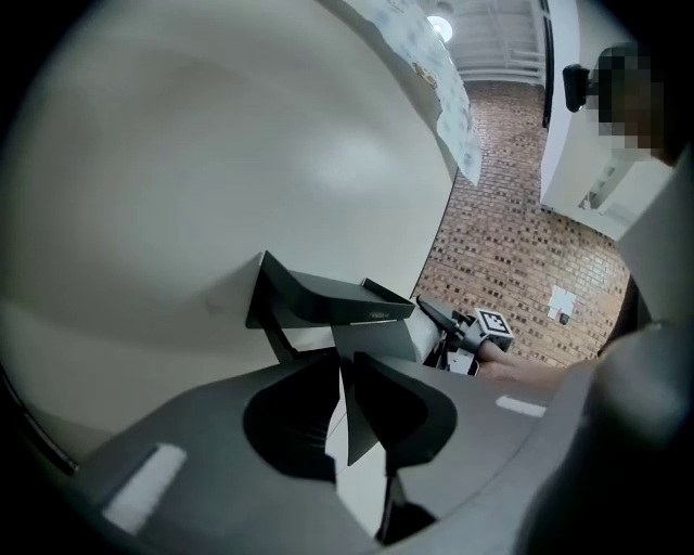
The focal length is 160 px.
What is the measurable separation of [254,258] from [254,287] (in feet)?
0.113

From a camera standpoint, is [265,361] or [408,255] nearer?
[265,361]

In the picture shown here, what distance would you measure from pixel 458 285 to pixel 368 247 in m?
2.003

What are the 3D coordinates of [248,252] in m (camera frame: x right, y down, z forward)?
(-0.103, -0.025, 0.155)

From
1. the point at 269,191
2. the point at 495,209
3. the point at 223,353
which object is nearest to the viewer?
the point at 269,191

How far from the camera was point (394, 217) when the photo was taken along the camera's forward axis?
0.927 ft

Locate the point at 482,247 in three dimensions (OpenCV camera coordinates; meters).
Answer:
(1.637, -0.341, 1.656)

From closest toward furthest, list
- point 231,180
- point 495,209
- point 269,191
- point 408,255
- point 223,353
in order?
1. point 231,180
2. point 269,191
3. point 223,353
4. point 408,255
5. point 495,209

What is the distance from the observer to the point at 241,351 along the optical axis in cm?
18.3

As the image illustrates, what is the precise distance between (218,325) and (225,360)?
5.8 cm

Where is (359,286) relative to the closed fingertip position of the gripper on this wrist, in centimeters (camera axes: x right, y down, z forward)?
(1.2, -3.5, 16.4)

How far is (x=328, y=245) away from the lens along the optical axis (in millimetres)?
216

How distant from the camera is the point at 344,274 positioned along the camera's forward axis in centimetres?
25.3

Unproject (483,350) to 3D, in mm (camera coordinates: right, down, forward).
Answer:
(202, 113, 190)

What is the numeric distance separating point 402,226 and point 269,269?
0.261 m

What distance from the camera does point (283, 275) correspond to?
0.447ft

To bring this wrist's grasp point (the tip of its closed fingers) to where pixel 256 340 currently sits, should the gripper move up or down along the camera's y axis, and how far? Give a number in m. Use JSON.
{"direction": "down", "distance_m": 0.034}

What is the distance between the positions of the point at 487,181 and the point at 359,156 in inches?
107.96

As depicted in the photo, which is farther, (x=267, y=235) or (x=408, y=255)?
(x=408, y=255)

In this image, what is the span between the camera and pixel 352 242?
0.792 ft

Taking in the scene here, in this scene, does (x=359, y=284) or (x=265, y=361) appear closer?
(x=265, y=361)

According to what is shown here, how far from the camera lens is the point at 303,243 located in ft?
0.629

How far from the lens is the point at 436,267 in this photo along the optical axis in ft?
6.623

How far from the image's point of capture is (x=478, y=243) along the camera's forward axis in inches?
66.62

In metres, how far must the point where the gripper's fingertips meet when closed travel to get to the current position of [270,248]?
0.138

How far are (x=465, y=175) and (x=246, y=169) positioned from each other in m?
0.537

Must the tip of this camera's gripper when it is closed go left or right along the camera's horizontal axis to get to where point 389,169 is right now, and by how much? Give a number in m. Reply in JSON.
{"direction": "right", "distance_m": 0.060}
